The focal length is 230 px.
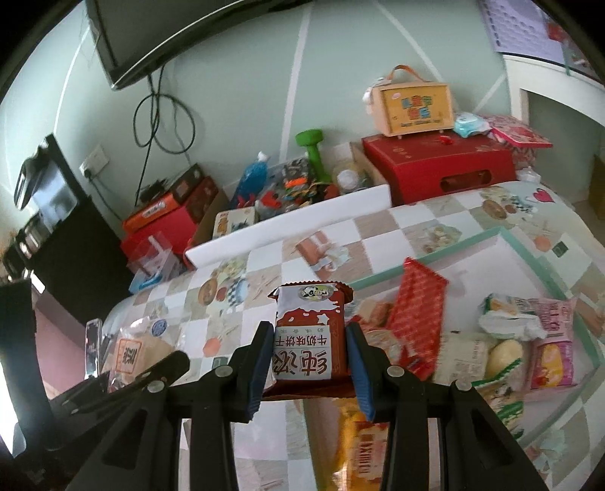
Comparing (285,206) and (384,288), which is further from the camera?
(285,206)

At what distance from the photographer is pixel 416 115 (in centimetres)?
42.8

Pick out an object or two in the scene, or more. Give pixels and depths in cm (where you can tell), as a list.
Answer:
- snack tray [548,280]
- biscuit pack [310,336]: 10.4 cm

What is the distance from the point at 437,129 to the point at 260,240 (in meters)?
0.512

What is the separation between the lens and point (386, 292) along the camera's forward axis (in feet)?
0.840

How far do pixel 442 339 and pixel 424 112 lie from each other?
532mm

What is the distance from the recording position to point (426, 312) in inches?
7.58

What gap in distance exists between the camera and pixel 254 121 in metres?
0.526

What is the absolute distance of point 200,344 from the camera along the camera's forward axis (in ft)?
0.960

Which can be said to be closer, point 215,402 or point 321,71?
point 215,402

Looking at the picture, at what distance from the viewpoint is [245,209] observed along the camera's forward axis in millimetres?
515

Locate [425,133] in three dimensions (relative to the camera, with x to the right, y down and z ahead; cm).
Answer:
(30.5, -34.3, 47.0)

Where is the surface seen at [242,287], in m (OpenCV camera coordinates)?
(-0.096, 0.031, 0.339)

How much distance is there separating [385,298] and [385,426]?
0.152 meters

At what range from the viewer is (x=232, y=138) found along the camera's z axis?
55.2cm

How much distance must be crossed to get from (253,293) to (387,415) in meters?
0.284

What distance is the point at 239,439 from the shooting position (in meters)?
0.186

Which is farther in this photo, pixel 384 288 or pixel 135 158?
pixel 135 158
